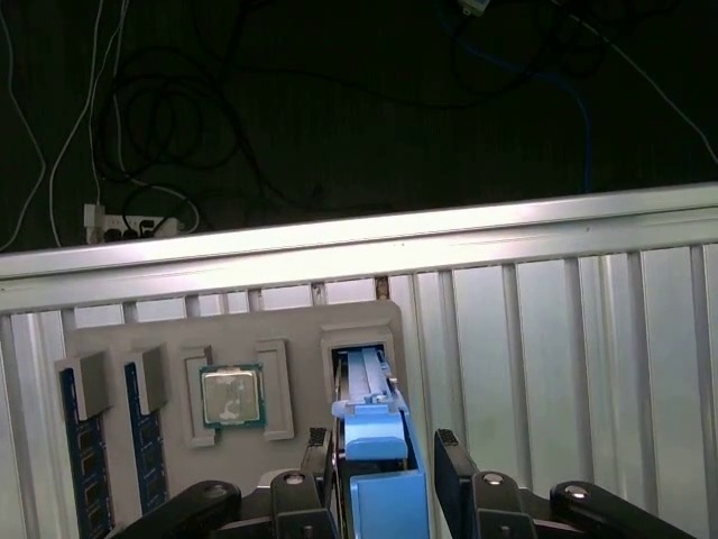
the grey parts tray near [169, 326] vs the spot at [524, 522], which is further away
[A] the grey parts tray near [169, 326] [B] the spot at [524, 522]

A

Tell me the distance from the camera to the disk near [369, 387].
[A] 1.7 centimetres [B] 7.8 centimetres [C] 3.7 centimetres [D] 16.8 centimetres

D

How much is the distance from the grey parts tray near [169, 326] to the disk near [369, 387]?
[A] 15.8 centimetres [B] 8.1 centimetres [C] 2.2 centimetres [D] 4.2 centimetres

A

